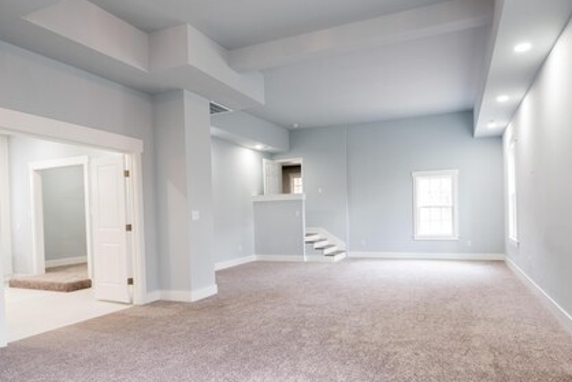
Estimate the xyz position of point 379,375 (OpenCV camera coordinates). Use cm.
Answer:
(63, 123, 229)

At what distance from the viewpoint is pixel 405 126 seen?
824 cm

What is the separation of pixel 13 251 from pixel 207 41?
19.4 feet

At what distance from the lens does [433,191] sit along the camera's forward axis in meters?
8.03

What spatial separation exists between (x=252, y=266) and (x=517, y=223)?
5.09 meters

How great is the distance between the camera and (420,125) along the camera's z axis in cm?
810

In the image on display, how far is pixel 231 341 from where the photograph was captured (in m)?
3.16

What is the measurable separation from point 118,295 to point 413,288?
3.95 metres

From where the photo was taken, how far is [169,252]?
4.94 meters

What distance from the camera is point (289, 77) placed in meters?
5.72

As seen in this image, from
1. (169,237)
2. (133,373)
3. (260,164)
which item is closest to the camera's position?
(133,373)

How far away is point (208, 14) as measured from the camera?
3.99 meters

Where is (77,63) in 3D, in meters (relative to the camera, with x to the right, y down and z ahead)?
(-2.12, -1.30, 4.19)

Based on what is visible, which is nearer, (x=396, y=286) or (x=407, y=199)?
(x=396, y=286)

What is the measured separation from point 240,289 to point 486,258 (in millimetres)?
5362

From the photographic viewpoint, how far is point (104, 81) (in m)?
4.61

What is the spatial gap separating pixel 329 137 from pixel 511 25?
6052 mm

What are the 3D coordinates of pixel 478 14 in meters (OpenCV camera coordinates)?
(1.87, -1.69, 3.46)

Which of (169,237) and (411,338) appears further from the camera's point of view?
(169,237)

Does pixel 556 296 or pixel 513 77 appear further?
pixel 513 77

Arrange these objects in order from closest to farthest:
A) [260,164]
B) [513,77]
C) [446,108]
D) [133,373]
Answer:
[133,373] → [513,77] → [446,108] → [260,164]

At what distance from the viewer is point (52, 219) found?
8380 mm

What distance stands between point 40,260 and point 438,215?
26.3ft
